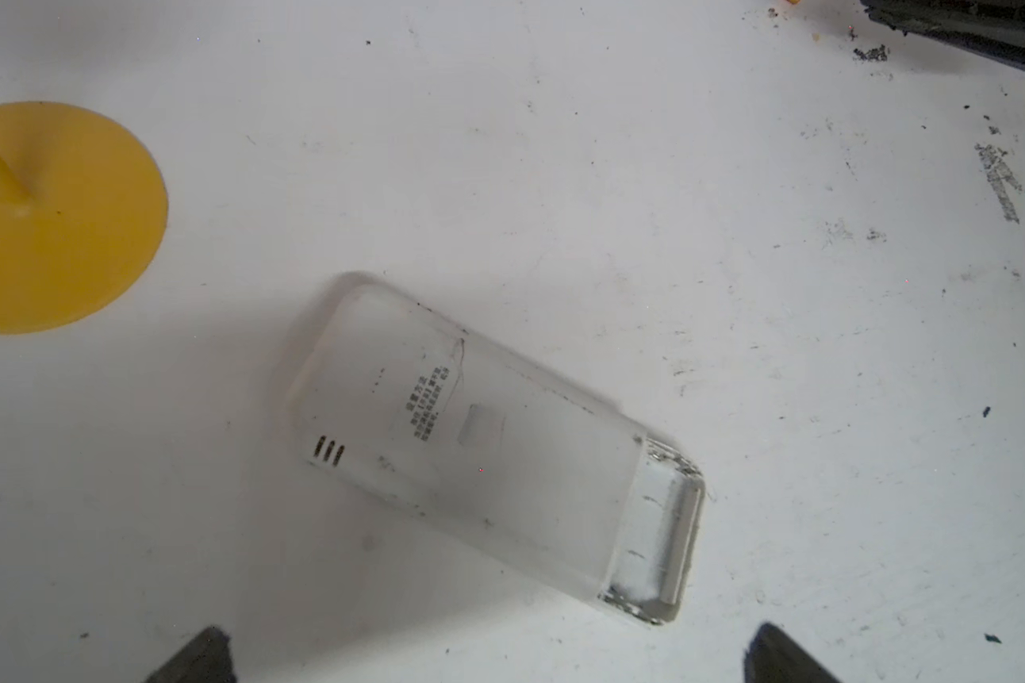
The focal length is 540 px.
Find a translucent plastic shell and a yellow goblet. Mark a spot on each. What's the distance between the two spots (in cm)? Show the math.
Translucent plastic shell: pixel (490, 447), depth: about 15.9 cm
Yellow goblet: pixel (16, 217), depth: about 15.9 cm
Offset across the image: about 15.5 cm
Depth offset = 15.9 - 15.9 = 0.0 cm
Distance = sqrt(offset across the image^2 + depth offset^2) = sqrt(15.5^2 + 0.0^2) = 15.5 cm
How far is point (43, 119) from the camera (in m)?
0.171
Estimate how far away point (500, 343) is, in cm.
18.8
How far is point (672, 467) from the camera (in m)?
0.180
